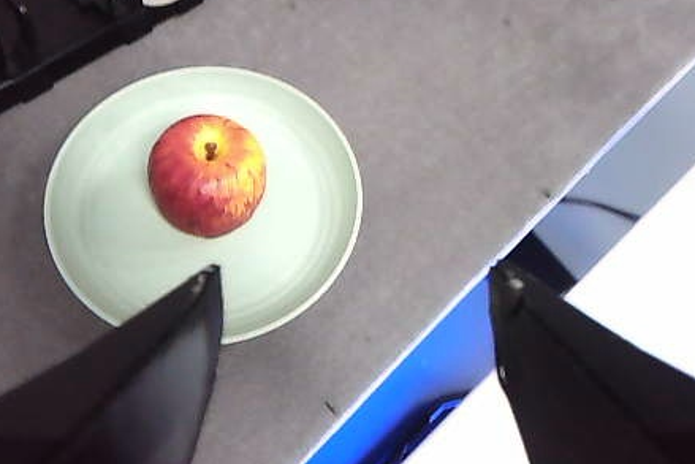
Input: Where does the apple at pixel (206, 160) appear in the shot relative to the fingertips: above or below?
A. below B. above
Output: B.
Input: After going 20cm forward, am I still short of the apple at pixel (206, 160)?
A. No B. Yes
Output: B.
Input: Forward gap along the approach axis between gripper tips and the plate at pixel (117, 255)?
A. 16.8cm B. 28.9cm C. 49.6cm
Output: B.
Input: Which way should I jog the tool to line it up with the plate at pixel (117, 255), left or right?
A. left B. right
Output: A.
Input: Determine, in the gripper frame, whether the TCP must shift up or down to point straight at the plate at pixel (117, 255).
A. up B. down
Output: B.
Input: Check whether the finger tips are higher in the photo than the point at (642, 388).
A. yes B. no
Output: A.
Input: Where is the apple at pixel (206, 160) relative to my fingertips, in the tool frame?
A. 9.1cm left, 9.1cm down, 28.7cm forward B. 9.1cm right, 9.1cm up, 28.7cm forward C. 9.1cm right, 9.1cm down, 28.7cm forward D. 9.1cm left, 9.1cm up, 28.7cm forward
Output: A.
